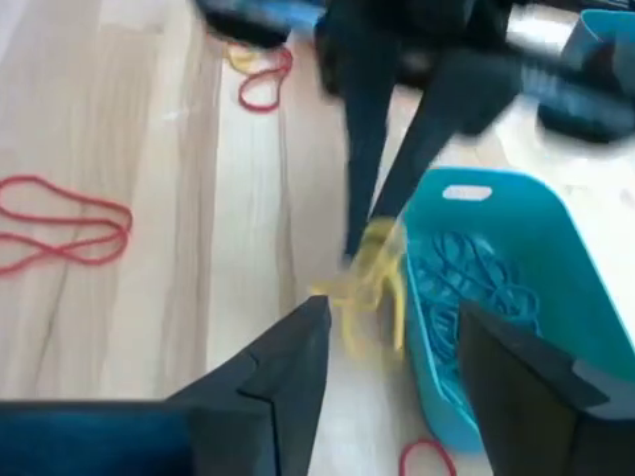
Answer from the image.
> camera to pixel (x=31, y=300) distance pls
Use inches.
8.7 in
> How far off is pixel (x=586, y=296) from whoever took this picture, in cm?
22.7 cm
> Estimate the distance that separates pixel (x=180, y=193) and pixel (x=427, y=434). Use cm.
20.0 cm
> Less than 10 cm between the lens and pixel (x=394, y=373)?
no
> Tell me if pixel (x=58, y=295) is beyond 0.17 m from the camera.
yes
